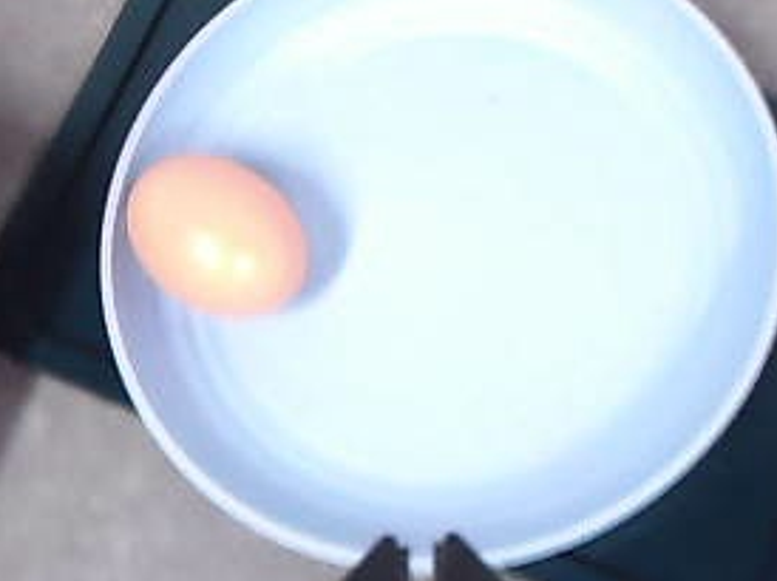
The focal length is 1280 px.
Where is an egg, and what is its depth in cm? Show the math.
Position in the image: (216, 239)
Endpoints: (129, 233), (304, 233)
Apparent size = 304 - 129 = 175 px
Physical size ~ 5.0 cm
Distance = focal length * physical size / apparent size = 1280 * 5.0 / 175 = 36.6 cm
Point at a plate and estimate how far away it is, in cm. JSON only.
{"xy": [520, 143], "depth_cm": 39.4}
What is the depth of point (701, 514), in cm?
36.0
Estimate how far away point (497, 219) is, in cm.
38.9
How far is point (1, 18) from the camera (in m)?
0.44
